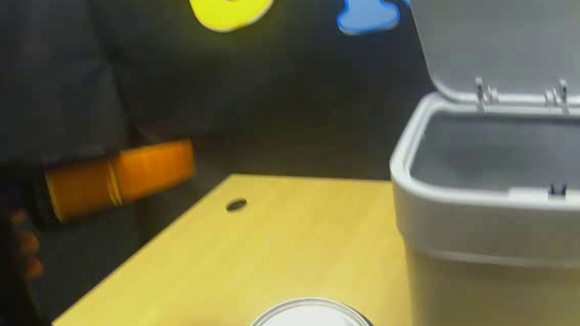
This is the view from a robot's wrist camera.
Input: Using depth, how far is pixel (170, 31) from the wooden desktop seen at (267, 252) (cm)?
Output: 61.6 cm
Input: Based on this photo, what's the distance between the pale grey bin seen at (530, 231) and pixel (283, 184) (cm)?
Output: 67.3 cm
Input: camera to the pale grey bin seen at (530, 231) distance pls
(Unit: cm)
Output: 13.5 cm
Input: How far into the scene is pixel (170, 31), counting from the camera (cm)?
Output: 69.9 cm
